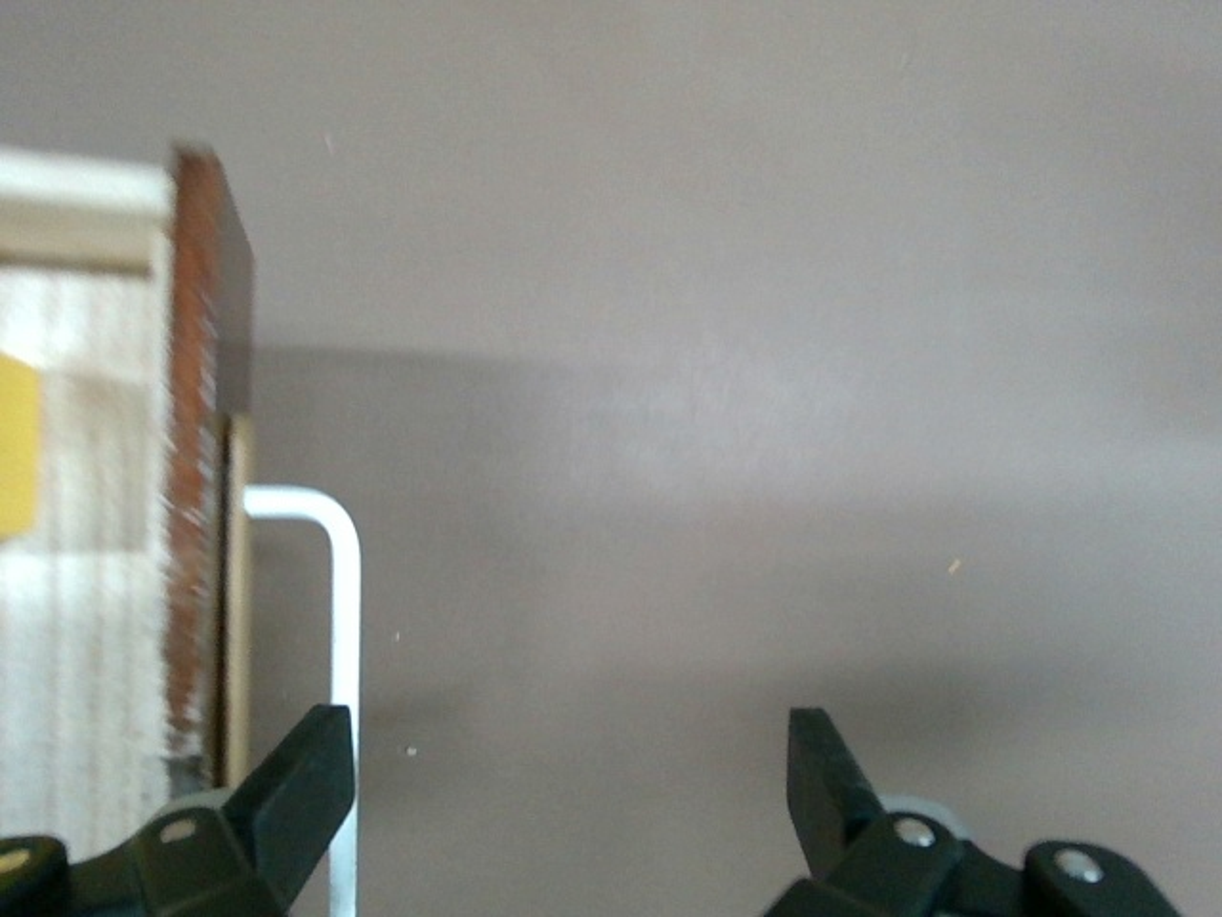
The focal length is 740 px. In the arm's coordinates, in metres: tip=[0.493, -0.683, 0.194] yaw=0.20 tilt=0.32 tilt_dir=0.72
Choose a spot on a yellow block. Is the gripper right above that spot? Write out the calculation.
Yellow block: at (20, 381)
Where the gripper would land: (483, 624)
Offset right in the image ≈ -0.142 m
Offset up in the image ≈ 0.094 m
Image right, in the arm's axes = (cos(yaw), sin(yaw)) = (cos(0.20), sin(0.20)) = (0.980, 0.199)
Image up, in the arm's axes = (-sin(yaw), cos(yaw)) = (-0.199, 0.980)
Move = offset right × image right + offset up × image up = -0.142 × (0.980, 0.199) + 0.094 × (-0.199, 0.980) = (-0.158, 0.064) m
Goal = tip + move = (0.493, -0.683) + (-0.158, 0.064) = (0.335, -0.619) m
Length of the move = √((-0.158)² + 0.064²) = 0.170 m
Lined up (within 0.02 m)? 0.170 ≥ 0.02, so no
